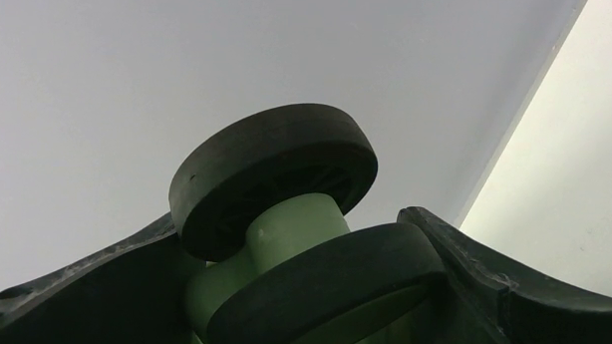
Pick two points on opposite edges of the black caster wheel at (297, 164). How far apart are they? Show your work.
Actual size ≈ 4.8 cm
Endpoints: (172, 212), (365, 138)
Size in the image = √((365 − 172)² + (212 − 138)²) = 207 px
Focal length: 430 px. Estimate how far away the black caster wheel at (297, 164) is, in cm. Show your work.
Distance from the camera = focal length × actual size ÷ size in the image = 430 × 4.8 ÷ 207 = 10.0 cm
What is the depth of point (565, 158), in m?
0.331
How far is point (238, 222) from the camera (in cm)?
10.3
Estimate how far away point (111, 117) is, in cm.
44.4
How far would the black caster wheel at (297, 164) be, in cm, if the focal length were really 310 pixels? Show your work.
Distance from the camera = focal length × actual size ÷ size in the image = 310 × 4.8 ÷ 207 = 7.2 cm
